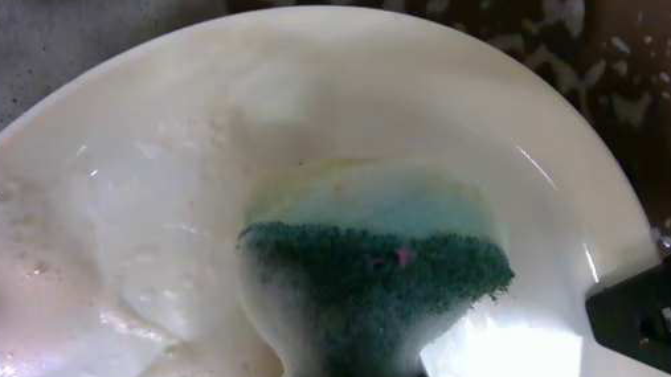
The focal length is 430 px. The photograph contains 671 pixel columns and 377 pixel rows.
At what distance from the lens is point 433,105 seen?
122 millimetres

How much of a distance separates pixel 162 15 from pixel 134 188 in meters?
0.045

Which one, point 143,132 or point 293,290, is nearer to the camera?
point 293,290

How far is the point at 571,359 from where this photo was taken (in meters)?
0.134

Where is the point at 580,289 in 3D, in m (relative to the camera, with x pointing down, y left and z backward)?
(0.032, -0.079, -0.132)

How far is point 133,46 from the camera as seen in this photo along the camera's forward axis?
111mm

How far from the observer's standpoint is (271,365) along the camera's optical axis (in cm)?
11.5

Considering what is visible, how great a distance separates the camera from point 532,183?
0.129m

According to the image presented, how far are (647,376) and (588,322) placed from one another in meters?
0.025

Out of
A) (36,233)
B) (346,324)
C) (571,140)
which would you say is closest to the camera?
(346,324)

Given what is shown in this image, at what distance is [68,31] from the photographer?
0.354 feet

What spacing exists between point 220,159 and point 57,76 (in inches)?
1.68

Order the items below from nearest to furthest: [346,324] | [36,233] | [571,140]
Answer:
[346,324]
[36,233]
[571,140]

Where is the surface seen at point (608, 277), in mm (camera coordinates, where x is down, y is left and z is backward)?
(28, -87, -130)

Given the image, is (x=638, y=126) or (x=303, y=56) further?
(x=638, y=126)

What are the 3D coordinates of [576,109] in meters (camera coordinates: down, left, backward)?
(-0.027, -0.081, -0.138)

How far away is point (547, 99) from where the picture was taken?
0.123 meters

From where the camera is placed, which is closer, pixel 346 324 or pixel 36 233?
pixel 346 324

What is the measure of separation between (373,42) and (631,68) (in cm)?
10.0

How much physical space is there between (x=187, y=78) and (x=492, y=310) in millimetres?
109

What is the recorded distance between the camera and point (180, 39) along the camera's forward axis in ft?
0.342

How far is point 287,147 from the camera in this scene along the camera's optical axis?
11.6 centimetres
